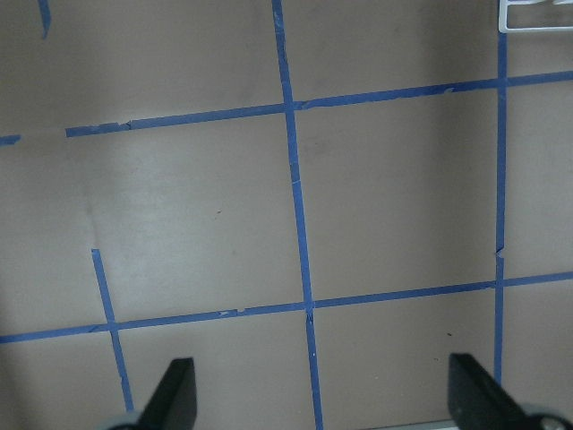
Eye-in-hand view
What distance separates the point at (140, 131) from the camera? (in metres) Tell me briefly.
Looks like 0.467 m.
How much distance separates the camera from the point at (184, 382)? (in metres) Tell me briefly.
Roughly 0.131 m.
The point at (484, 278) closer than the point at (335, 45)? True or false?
false
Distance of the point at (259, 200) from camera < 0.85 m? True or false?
true
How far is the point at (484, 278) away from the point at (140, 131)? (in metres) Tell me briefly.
0.447 m
